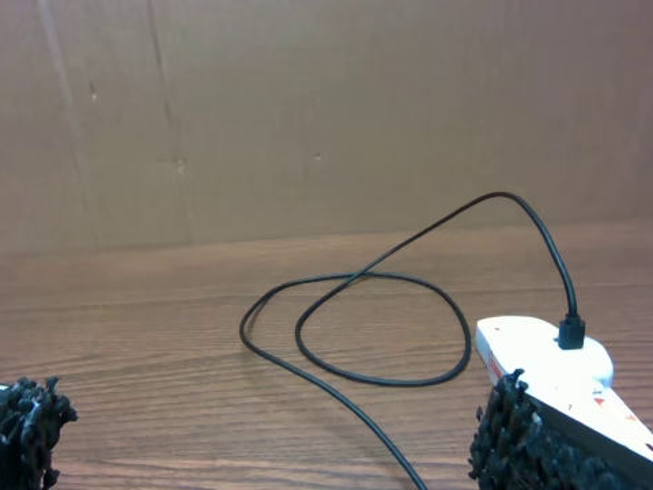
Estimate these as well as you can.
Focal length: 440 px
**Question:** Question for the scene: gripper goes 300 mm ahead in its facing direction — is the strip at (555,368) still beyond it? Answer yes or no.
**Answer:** No

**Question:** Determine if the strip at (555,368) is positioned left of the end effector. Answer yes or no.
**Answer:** No

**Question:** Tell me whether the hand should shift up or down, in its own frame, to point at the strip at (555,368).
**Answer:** Down

